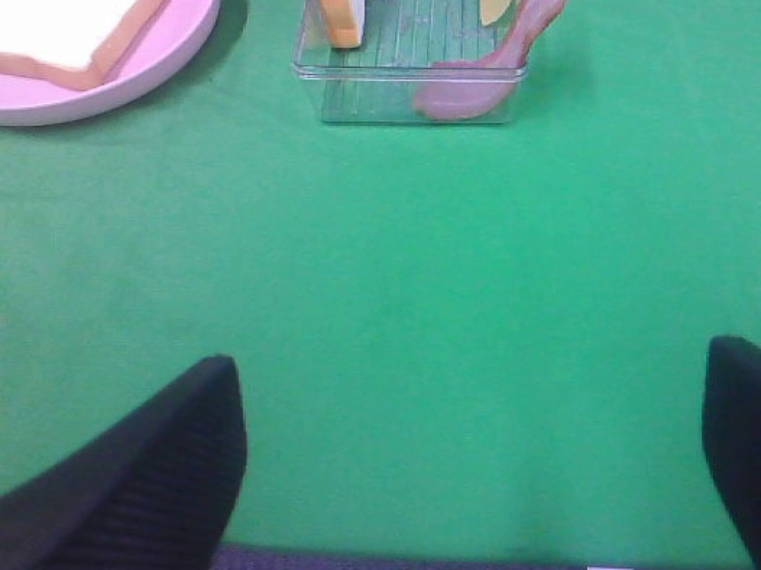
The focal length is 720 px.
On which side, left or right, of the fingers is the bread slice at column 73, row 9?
From what I can see, left.
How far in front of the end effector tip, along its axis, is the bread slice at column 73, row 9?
Looks like 37.3 cm.
